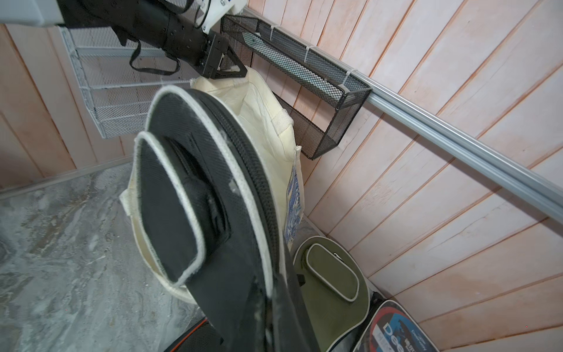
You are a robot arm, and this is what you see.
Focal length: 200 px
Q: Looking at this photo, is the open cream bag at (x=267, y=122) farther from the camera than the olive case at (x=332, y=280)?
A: no
